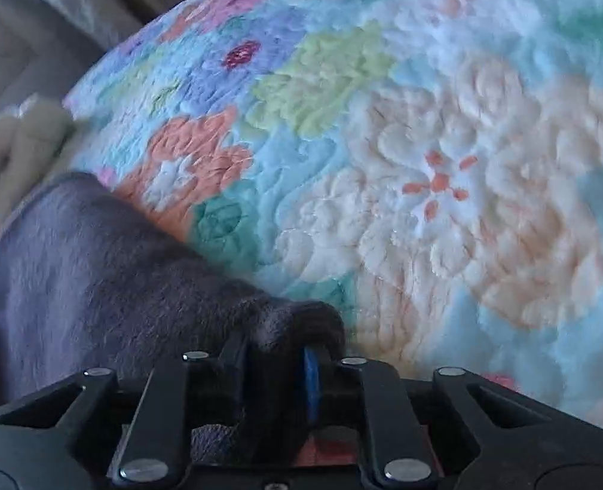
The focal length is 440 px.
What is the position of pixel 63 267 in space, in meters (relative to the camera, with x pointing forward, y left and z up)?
(0.221, 0.130, -0.013)

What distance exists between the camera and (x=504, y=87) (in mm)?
203

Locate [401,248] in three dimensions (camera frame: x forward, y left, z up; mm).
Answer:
(180, -41, -2)

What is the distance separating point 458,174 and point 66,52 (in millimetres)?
1576

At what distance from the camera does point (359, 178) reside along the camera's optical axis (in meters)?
0.22

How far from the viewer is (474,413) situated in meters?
0.07

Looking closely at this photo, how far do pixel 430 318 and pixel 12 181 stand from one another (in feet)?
2.18

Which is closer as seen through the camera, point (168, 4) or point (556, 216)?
point (556, 216)

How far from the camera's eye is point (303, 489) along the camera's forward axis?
5.6cm

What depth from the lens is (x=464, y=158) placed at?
0.19m

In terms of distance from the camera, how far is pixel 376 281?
0.18 metres

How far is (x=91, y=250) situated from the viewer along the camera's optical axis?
21.2 cm

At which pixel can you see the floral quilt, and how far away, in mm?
(459,162), 190 mm

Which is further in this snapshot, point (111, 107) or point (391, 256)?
point (111, 107)

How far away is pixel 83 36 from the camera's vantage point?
1.23 metres

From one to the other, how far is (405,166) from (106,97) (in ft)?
2.13

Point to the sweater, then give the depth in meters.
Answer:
(89, 270), 0.201 meters

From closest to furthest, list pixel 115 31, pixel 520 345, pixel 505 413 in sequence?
pixel 505 413, pixel 520 345, pixel 115 31

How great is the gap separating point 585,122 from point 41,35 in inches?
63.36
